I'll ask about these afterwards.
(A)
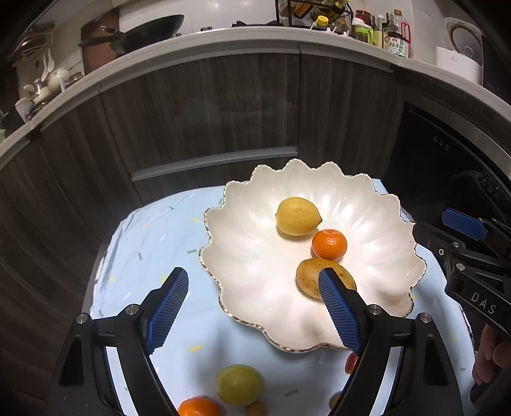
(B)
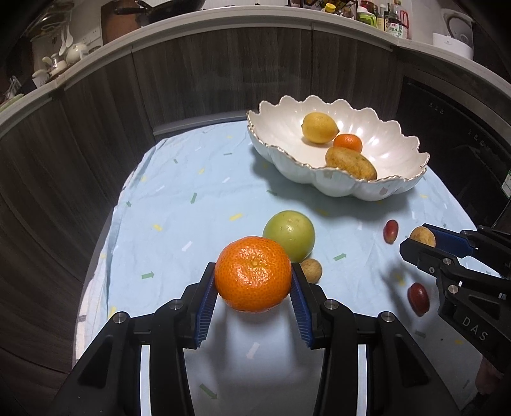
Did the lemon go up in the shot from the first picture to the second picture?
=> yes
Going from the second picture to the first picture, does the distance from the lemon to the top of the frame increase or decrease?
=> increase
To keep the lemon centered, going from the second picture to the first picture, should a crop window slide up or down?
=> down
